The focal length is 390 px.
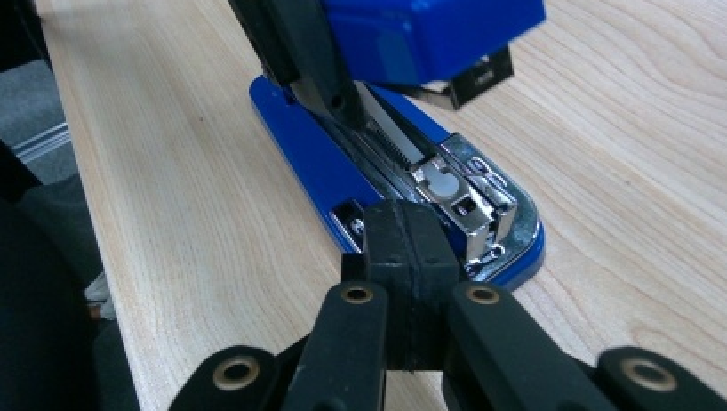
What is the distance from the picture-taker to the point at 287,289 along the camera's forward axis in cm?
12.9

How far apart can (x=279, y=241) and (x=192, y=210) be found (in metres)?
0.04

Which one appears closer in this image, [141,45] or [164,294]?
[164,294]

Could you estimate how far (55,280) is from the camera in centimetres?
20.6

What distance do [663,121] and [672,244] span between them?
53mm

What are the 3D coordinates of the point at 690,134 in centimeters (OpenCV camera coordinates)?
(11.9, -2.6, 14.0)

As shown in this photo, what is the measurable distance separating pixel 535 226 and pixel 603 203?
0.117 ft

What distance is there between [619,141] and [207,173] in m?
0.16

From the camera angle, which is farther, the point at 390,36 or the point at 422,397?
the point at 422,397

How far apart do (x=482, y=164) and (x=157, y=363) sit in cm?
12.1

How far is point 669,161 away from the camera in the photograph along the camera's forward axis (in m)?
0.14

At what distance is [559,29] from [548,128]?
63 millimetres

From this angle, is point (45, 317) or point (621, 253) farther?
point (45, 317)

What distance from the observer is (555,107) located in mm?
155

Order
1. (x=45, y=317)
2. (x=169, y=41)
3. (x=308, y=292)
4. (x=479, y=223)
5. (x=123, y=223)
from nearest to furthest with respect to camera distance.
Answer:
(x=479, y=223) < (x=308, y=292) < (x=123, y=223) < (x=45, y=317) < (x=169, y=41)

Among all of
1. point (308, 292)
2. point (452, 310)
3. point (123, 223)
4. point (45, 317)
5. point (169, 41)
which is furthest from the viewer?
point (169, 41)

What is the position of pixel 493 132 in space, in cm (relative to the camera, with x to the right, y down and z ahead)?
(5.1, -2.9, 15.3)

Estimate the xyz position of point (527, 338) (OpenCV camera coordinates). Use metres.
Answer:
(0.022, 0.018, 0.051)

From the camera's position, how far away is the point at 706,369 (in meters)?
0.10

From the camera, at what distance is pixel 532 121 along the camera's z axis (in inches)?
6.02

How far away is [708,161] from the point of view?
13.4cm

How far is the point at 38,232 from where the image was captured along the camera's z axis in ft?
0.76

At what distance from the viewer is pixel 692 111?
0.477 feet
